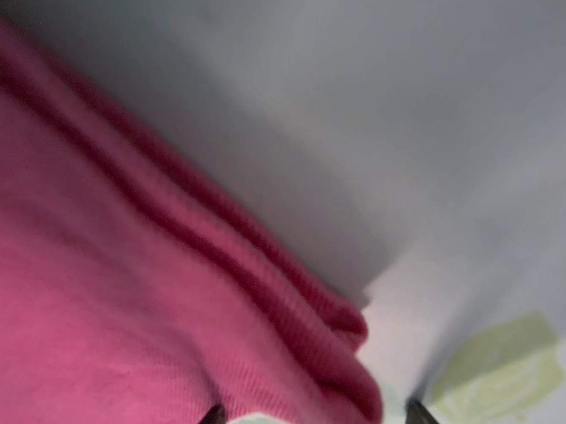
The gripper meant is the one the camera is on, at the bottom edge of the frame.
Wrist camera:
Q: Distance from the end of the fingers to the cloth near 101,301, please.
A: The fingertips are 6.9 cm from the cloth near 101,301.
